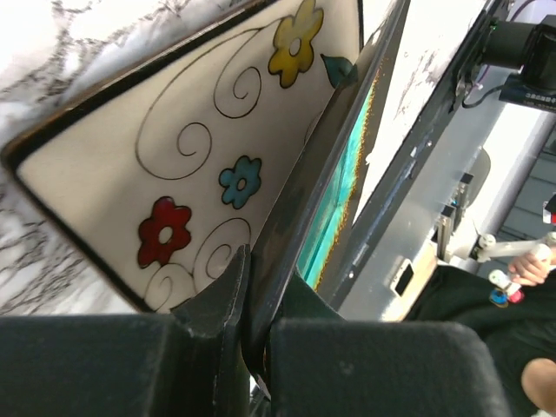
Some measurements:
**Question:** Compute the depth of pixel (x=154, y=41) in camera coordinates. No need to be exact. Write numbers in words.
**Answer:** fourteen centimetres

**Question:** Depth estimate for pixel (x=191, y=76), please. No need to be exact. Write numbers in words.
**Answer:** fourteen centimetres

**Question:** quick check: pixel (x=261, y=122) or pixel (x=134, y=45) closer to cam?
**Answer:** pixel (x=134, y=45)

**Question:** Which one is more in the foreground, pixel (x=539, y=301) or pixel (x=243, y=95)?
**Answer:** pixel (x=243, y=95)

**Question:** depth of pixel (x=53, y=157)
No need to be exact. Write numbers in words.
**Answer:** eleven centimetres

**Question:** What is the true 3D distance from pixel (x=539, y=301) to pixel (x=261, y=122)? No need to be exact. Write numbers in words.
**Answer:** one hundred twenty-four centimetres

**Question:** How far is it from pixel (x=53, y=157) over to pixel (x=191, y=76)? No need to be exact. Write numbers in words.
**Answer:** six centimetres

